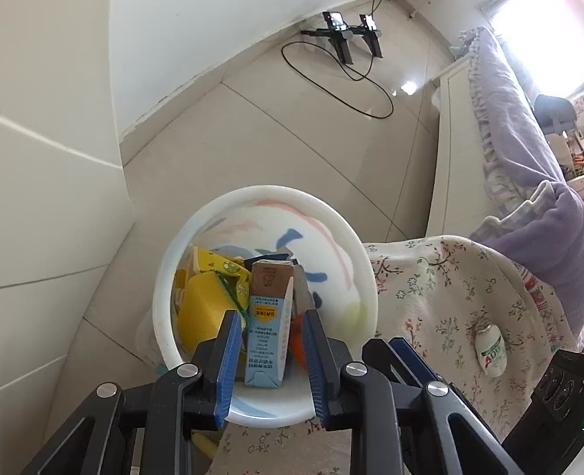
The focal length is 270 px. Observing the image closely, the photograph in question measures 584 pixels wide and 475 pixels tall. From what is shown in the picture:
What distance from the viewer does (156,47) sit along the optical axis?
11.07 inches

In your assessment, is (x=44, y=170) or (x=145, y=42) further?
(x=145, y=42)

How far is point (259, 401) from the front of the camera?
7.75 inches

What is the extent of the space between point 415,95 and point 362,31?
39.4cm

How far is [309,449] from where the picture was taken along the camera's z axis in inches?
6.93

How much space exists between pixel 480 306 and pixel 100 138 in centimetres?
47.4

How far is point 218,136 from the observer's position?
0.562 metres

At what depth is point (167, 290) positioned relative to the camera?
0.530 ft

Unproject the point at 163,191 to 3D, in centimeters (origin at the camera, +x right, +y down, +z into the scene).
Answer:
(-24.4, -9.0, 47.7)

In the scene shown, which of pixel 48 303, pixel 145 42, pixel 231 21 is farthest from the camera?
pixel 231 21

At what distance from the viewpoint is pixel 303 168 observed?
64.9 centimetres

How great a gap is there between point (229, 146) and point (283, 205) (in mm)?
399

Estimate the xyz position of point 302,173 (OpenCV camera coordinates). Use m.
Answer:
(0.026, -0.153, 0.643)

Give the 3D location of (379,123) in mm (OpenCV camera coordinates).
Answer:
(309, -399, 861)

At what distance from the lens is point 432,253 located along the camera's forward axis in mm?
279

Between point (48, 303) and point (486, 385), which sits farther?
point (486, 385)

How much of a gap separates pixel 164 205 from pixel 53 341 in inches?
12.41

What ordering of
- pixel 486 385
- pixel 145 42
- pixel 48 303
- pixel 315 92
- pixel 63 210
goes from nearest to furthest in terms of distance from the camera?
pixel 63 210, pixel 48 303, pixel 145 42, pixel 486 385, pixel 315 92

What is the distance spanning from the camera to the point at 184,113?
53.4 centimetres

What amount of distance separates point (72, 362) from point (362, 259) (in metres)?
0.489

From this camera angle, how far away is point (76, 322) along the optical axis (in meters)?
0.318

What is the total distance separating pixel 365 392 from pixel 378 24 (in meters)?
1.878
